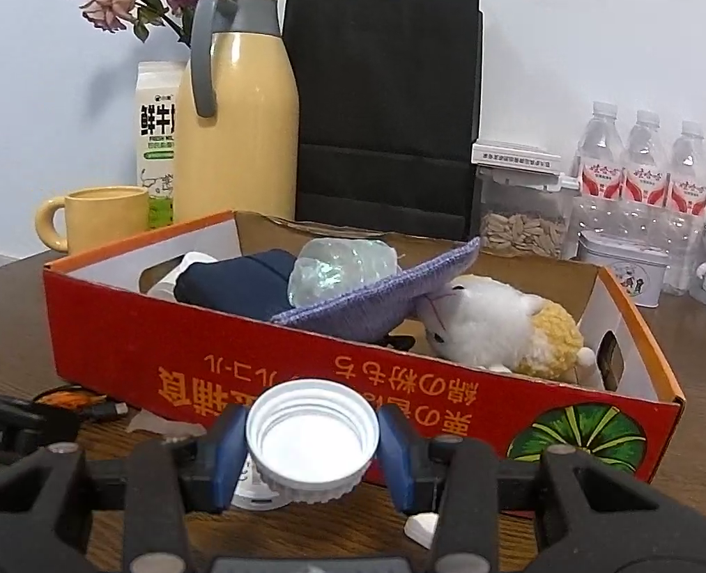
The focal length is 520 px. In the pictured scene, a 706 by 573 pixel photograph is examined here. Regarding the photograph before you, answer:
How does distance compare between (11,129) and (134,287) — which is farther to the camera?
(11,129)

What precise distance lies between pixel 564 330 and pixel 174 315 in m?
0.232

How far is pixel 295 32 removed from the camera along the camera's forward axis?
0.608 m

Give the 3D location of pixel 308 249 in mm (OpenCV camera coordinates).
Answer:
(-26, -21, 297)

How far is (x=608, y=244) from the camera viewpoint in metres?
0.532

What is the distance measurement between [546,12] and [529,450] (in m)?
0.619

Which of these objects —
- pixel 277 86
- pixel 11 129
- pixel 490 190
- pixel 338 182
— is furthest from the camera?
pixel 11 129

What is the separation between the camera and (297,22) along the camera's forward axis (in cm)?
60.4

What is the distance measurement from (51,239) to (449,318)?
1.584 feet

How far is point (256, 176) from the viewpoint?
523mm

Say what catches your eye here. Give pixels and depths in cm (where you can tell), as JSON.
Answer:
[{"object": "white screw cap", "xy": [312, 435], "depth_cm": 13.6}, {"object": "red cardboard box", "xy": [315, 368]}, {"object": "plush toy", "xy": [507, 327], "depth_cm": 24.9}]

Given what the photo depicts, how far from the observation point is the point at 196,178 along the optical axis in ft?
1.697

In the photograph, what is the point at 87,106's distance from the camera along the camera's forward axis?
33.31 inches

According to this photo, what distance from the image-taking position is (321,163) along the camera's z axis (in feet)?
2.076

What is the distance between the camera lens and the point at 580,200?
23.75 inches

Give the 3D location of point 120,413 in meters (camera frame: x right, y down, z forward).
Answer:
(-0.124, 0.069, 0.253)

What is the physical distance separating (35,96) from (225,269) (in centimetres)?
92.2

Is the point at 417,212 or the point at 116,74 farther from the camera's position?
the point at 116,74
